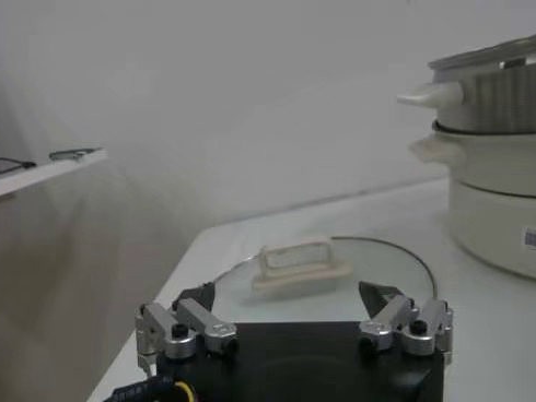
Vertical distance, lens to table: 23.3 cm
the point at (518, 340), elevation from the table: 0.0 cm
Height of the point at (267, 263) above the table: 4.3 cm
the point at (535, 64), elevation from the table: 20.3 cm
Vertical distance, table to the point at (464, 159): 12.1 cm
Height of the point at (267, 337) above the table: 14.4 cm
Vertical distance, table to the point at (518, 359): 0.0 cm
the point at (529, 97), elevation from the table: 17.8 cm
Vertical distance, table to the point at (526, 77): 19.4 cm
